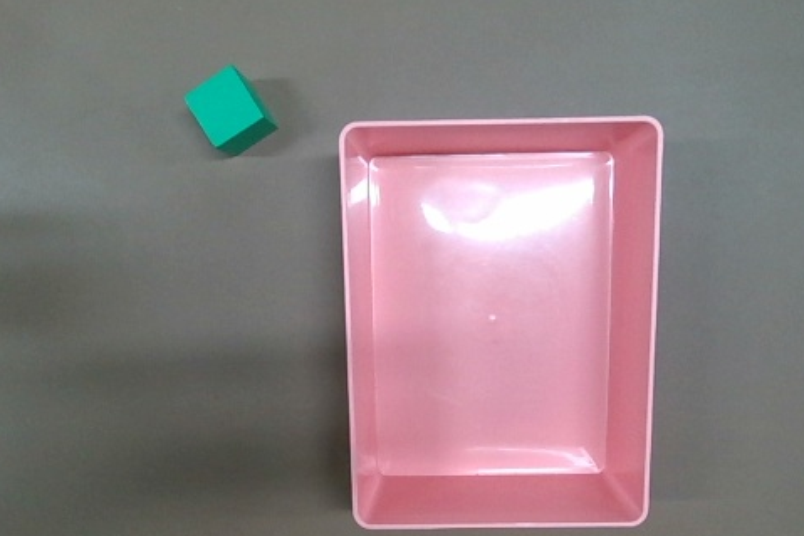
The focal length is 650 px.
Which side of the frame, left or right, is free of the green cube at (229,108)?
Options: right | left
right

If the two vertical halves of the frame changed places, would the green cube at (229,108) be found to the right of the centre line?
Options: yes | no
yes

